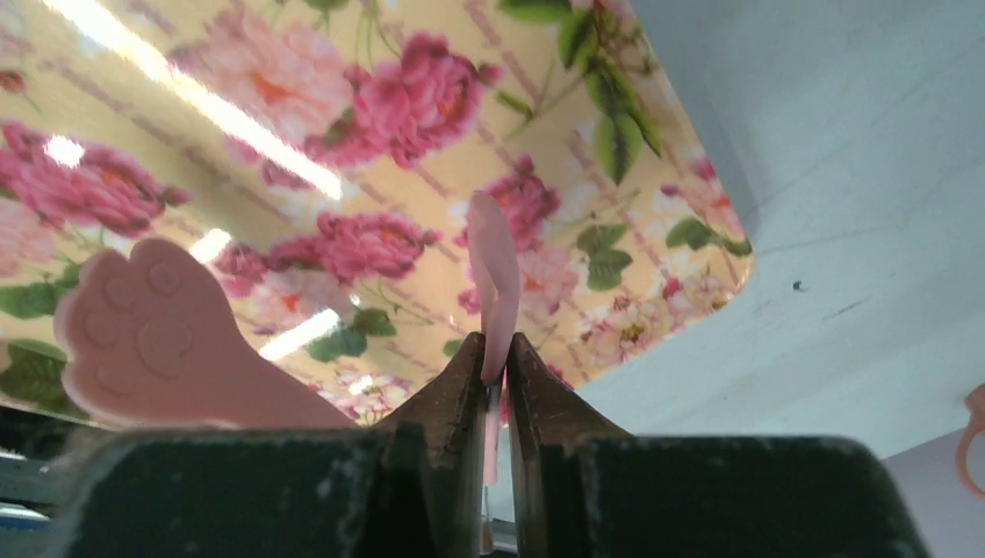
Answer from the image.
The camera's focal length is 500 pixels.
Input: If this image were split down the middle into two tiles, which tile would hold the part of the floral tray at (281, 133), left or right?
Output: left
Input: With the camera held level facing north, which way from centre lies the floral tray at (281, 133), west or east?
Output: west
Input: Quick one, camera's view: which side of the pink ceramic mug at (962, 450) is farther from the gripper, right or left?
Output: right
